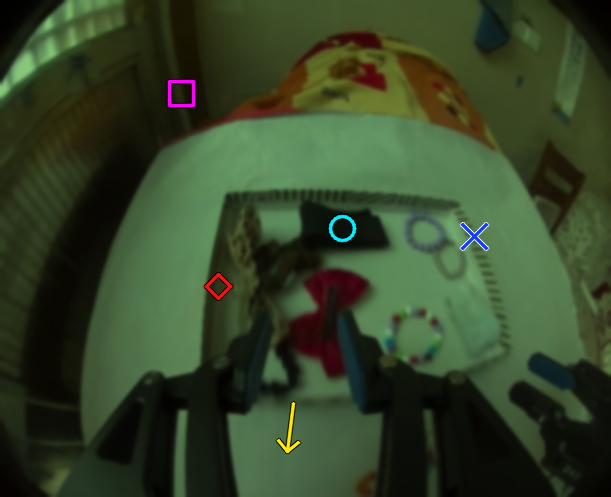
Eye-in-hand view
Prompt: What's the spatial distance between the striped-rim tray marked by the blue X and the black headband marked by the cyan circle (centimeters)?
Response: Best guess: 19.1cm.

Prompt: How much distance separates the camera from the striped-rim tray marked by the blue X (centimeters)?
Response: Looks like 26.1cm.

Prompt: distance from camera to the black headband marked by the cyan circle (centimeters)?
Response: It's roughly 25.1cm from the lens.

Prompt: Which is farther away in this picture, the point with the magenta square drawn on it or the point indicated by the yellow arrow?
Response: It would be the point with the magenta square drawn on it.

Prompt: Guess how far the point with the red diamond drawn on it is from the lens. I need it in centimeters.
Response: 22.6cm.

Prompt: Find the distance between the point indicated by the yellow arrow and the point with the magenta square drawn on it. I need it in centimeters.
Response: My estimate is 75.9cm.

